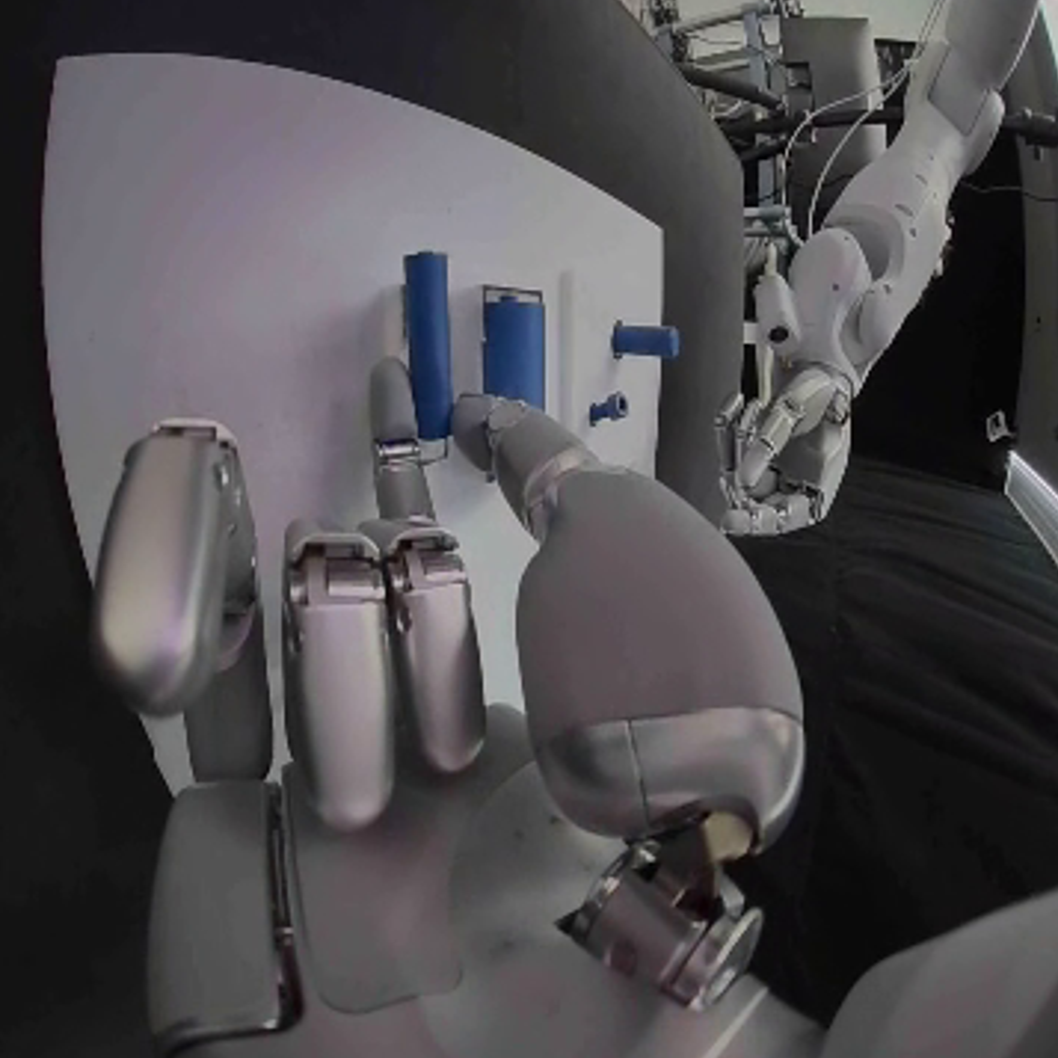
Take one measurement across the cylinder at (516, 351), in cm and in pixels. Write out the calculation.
Real span ~ 2.6 cm
Edge pixels: (484, 351), (543, 351)
Span in pixels = 543 - 484 = 59 px
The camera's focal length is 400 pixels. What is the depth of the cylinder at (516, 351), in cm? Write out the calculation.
Distance from the camera = focal length * real span / span in pixels = 400 * 2.6 / 59 = 17.6 cm
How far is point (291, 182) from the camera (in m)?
0.117
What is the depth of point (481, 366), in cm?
18.9
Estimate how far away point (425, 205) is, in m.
0.156
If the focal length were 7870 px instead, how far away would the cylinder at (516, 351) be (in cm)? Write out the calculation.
Distance from the camera = focal length * real span / span in pixels = 7870 * 2.6 / 59 = 346.8 cm
